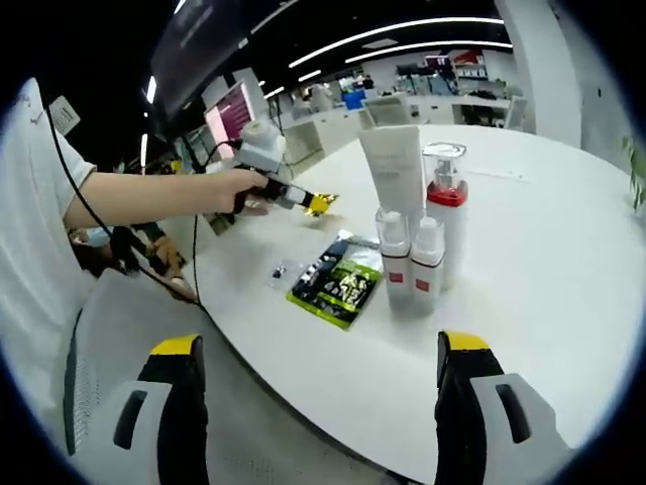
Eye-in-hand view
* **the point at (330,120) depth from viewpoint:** 2.52 meters
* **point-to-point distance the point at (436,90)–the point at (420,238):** 3.70 meters
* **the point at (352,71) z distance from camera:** 4.19 meters
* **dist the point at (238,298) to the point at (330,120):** 2.79 meters
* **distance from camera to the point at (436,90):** 2.35 meters
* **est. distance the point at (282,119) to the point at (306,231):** 3.91 meters
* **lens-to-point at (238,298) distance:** 0.35 meters
